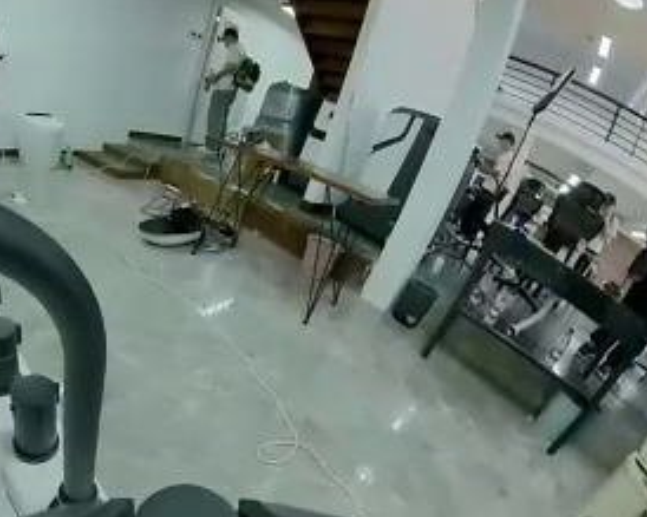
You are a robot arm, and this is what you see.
**Question:** Need to know how much deeper point (194, 83) is than point (353, 456). In m, please.
**Answer:** 3.65 m

**Question:** Can you tell how much farther the camera is from point (334, 27) than from point (286, 315) (m)?
**Answer:** 1.98 m

**Question:** Compare the depth of point (265, 38) and point (282, 329). Which is farther?
**Answer:** point (265, 38)

**Question:** Please report the distance between the lens and point (463, 352). In m, please.
**Answer:** 2.61 m

